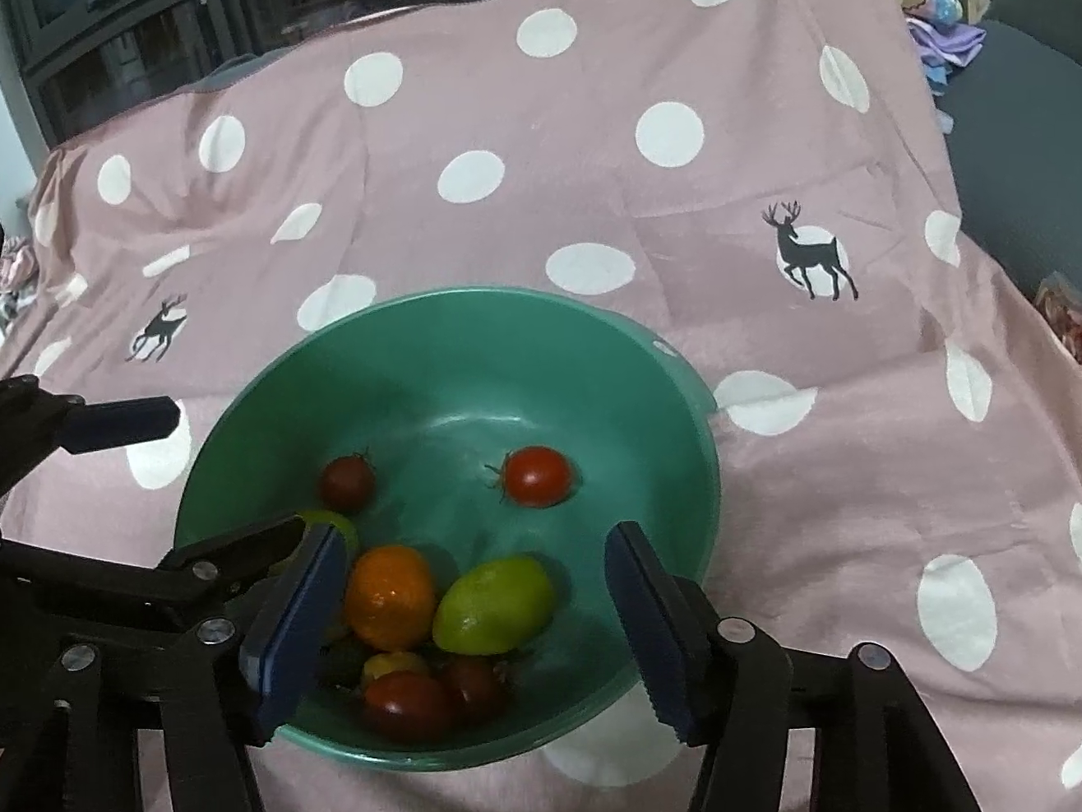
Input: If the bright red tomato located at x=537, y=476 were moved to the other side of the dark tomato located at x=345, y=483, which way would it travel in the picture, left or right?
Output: left
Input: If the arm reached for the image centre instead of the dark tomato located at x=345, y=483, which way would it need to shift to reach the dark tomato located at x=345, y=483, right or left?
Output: left
